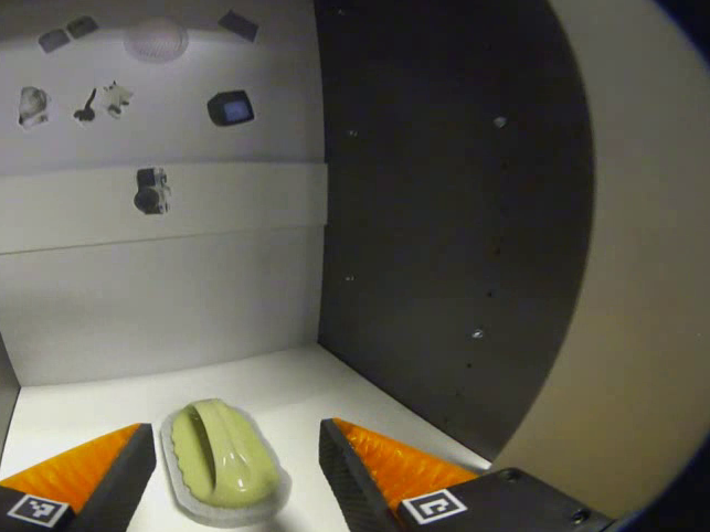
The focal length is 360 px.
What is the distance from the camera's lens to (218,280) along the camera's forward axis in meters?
0.345

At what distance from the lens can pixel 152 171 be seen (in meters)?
0.272

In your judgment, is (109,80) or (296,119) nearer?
(109,80)

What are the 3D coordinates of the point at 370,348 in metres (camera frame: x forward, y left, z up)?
(0.373, -0.020, -0.099)

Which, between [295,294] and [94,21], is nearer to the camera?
[94,21]

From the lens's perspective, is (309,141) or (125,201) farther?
(309,141)

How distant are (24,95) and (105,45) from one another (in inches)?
3.76

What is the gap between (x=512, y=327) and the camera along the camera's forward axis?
23.2 centimetres

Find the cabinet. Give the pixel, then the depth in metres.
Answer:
(147, 298), 0.303 metres

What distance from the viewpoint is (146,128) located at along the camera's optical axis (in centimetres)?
25.9

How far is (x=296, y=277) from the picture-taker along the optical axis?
403 mm

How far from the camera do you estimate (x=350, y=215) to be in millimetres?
369

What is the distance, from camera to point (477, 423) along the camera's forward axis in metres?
0.256

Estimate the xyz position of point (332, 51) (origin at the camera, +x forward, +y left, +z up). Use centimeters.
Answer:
(32.8, 0.2, 26.7)

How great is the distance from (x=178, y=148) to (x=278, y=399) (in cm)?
29.9

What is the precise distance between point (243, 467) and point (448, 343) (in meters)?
0.188

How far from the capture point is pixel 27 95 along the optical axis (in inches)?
6.89

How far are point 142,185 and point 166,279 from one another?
0.358ft
